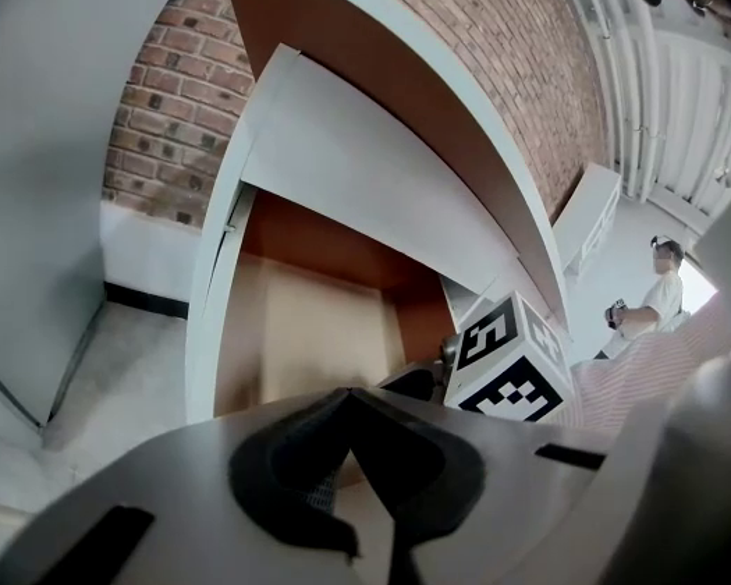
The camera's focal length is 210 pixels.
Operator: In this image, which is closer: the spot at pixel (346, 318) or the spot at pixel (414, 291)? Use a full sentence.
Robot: Comparing the spot at pixel (346, 318) with the spot at pixel (414, 291), the nearer to the camera is the spot at pixel (346, 318).
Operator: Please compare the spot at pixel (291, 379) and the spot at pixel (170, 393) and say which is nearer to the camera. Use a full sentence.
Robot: Between the spot at pixel (291, 379) and the spot at pixel (170, 393), the lens is nearest to the spot at pixel (291, 379).
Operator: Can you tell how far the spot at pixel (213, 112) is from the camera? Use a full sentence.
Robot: The spot at pixel (213, 112) lies at roughly 352 millimetres from the camera.
